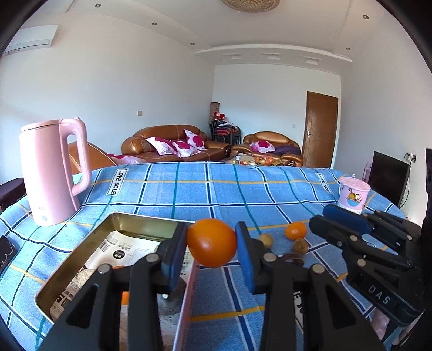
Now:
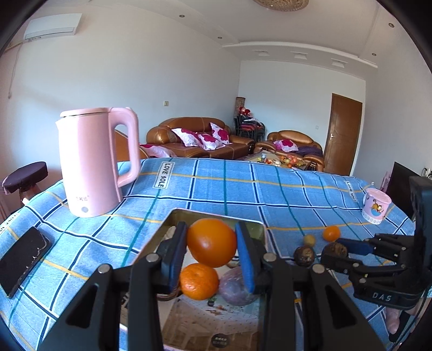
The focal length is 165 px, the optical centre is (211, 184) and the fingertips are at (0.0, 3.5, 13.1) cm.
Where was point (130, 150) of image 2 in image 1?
[80, 159]
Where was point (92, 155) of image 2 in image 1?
[46, 166]
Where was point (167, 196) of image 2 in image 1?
[117, 202]
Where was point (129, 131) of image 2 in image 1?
[78, 140]
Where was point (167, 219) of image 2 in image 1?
[103, 224]
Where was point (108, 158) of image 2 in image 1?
[61, 168]
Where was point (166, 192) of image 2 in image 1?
[118, 198]
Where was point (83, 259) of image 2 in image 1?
[37, 263]
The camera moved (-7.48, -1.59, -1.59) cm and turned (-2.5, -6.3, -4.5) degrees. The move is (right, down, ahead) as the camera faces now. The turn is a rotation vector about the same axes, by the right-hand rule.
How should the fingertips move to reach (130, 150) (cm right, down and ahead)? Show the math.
Same point in image 1: (80, 159)
Lens distortion: too large to triangulate
Estimated depth ≈ 30.7 cm
Right of the camera ≈ -16.6 cm
Down from the camera ≈ -7.0 cm
From the fingertips = (right, down, depth) − fingertips = (-16.6, -7.0, 30.7) − (0.0, 3.5, 13.1) = (-16.6, -10.5, 17.6) cm
Between the fingers? no
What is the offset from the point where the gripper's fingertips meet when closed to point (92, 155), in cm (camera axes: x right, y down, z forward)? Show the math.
Same point in image 1: (46, 166)
Lens distortion: too large to triangulate
Estimated depth ≈ 24.8 cm
Right of the camera ≈ -22.3 cm
Down from the camera ≈ -5.4 cm
From the fingertips = (right, down, depth) − fingertips = (-22.3, -5.4, 24.8) − (0.0, 3.5, 13.1) = (-22.3, -8.9, 11.7) cm
Between the fingers? no
